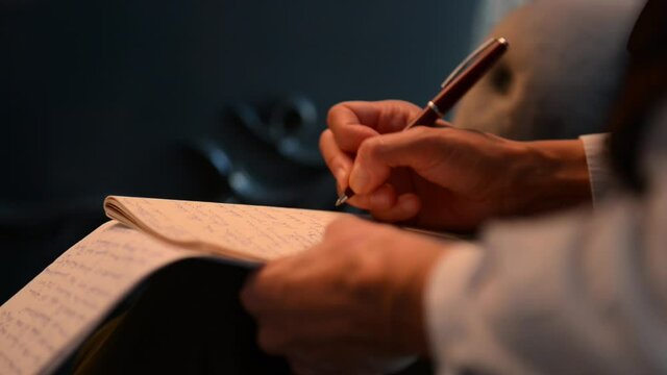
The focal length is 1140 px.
the pen at pixel <454, 88> depth value - 25.0 inches
the pen clip z distance from camera - 25.6 inches
line length the pen clip at pixel <470, 59> to point <544, 206> - 3.7 inches
measured depth of the shirt cuff at pixel <597, 165> - 24.6 inches
farthest of point <380, 159> and point <538, 63> - point <538, 63>
depth excess of the pen barrel at pixel <468, 78> over point <464, 300> - 9.3 inches
